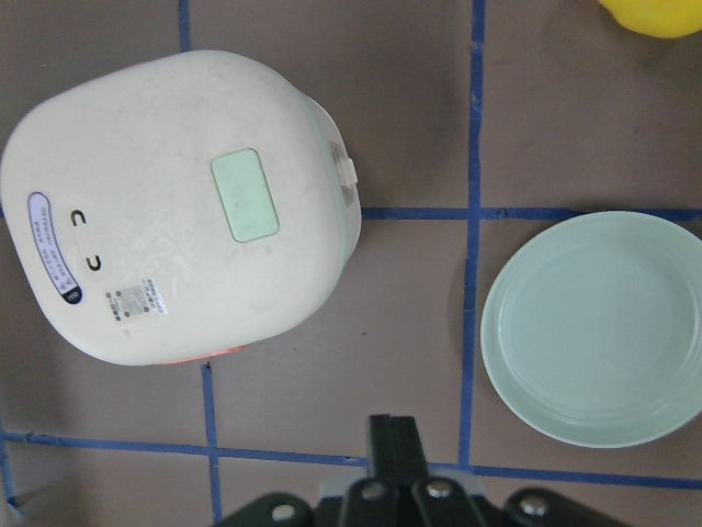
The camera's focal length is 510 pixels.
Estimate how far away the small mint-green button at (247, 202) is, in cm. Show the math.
True size: about 4.6 cm
Edge pixels: (232, 152), (258, 238)
Size in pixels = sqrt((258 - 232)^2 + (238 - 152)^2) = 90 px
Depth = focal length * true size / size in pixels = 510 * 4.6 / 90 = 26.1 cm
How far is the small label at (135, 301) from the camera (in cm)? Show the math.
True size: about 1.8 cm
Edge pixels: (130, 286), (141, 316)
Size in pixels = sqrt((141 - 130)^2 + (316 - 286)^2) = 32 px
Depth = focal length * true size / size in pixels = 510 * 1.8 / 32 = 28.7 cm
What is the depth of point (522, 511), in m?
0.104
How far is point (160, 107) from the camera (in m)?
0.258
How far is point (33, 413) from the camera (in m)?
0.532
